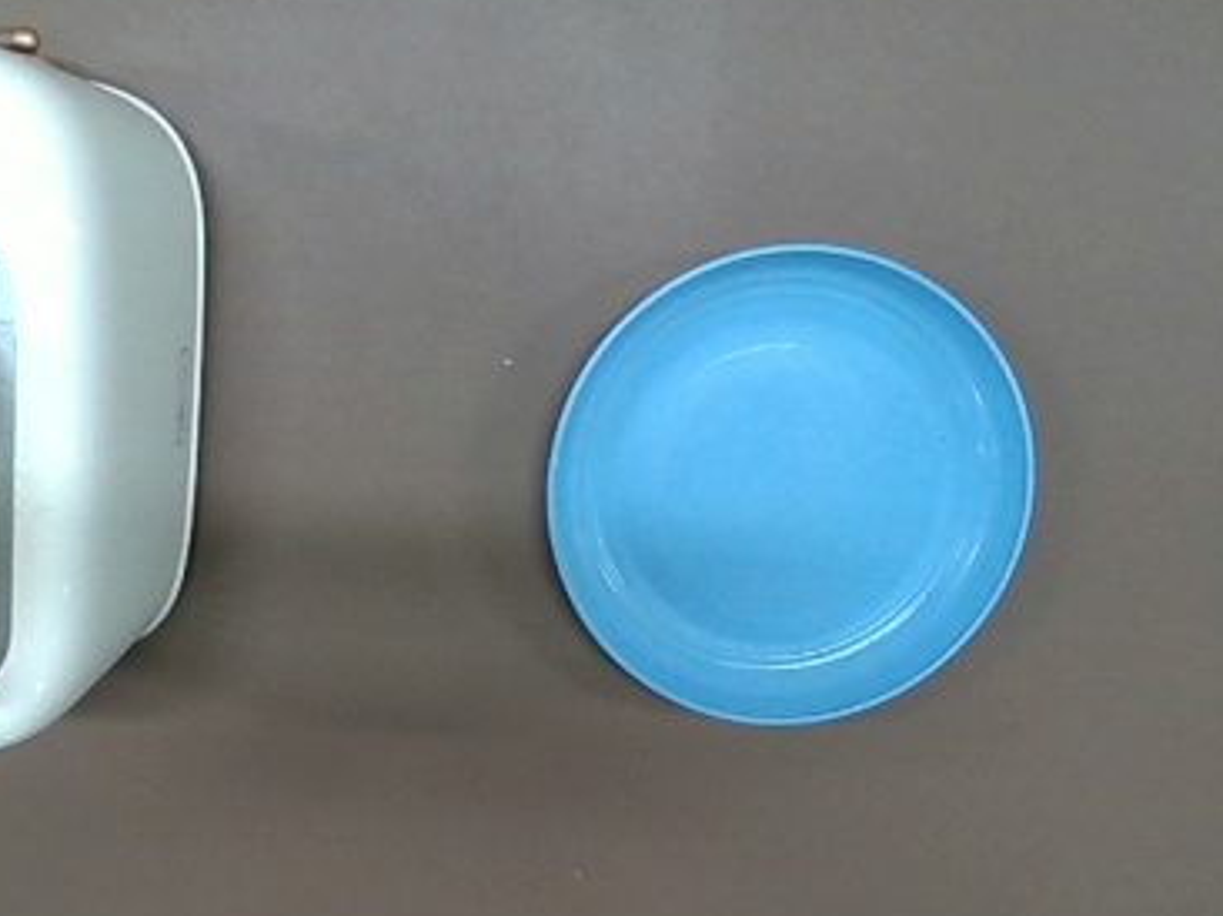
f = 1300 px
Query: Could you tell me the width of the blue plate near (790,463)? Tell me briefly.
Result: Best guess: 19.7 centimetres.
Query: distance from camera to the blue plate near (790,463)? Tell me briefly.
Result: That's 54.4 centimetres.
